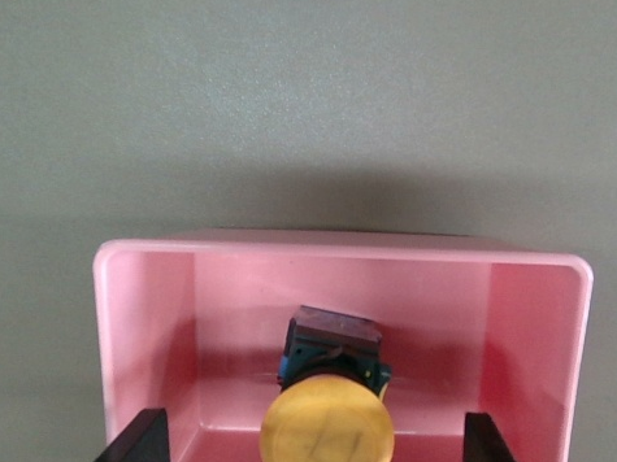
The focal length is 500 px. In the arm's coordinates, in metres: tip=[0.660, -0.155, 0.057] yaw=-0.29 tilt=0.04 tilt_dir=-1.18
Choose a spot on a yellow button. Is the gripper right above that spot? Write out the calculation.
Yellow button: at (326, 431)
Spot straight below the gripper: (320, 424)
Gap right in the picture ≈ 0.003 m
Gap up in the picture ≈ 0.009 m
Picture right, in the arm's axes = (cos(yaw), sin(yaw)) = (cos(-0.29), sin(-0.29)) = (0.958, -0.286)
Picture up, in the arm's axes = (-sin(yaw), cos(yaw)) = (0.286, 0.958)
Move = gap right × picture right + gap up × picture up = 0.003 × (0.958, -0.286) + 0.009 × (0.286, 0.958) = (0.005, 0.008) m
Goal = tip + move = (0.660, -0.155) + (0.005, 0.008) = (0.665, -0.147) m
Distance to move = √(0.005² + 0.008²) = 0.009 m
Lined up (within 0.02 m)? 0.009 < 0.02, so yes
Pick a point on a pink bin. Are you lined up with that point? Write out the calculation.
Pink bin: at (482, 321)
Spot straight below the gripper: (320, 424)
Gap right in the picture ≈ 0.069 m
Gap up in the picture ≈ 0.016 m
Picture right, in the arm's axes = (cos(yaw), sin(yaw)) = (cos(-0.29), sin(-0.29)) = (0.958, -0.286)
Picture up, in the arm's axes = (-sin(yaw), cos(yaw)) = (0.286, 0.958)
Move = gap right × picture right + gap up × picture up = 0.069 × (0.958, -0.286) + 0.016 × (0.286, 0.958) = (0.071, -0.004) m
Goal = tip + move = (0.660, -0.155) + (0.071, -0.004) = (0.731, -0.159) m
Distance to move = √(0.071² + (-0.004)²) = 0.071 m
Lined up (within 0.02 m)? 0.071 ≥ 0.02, so no
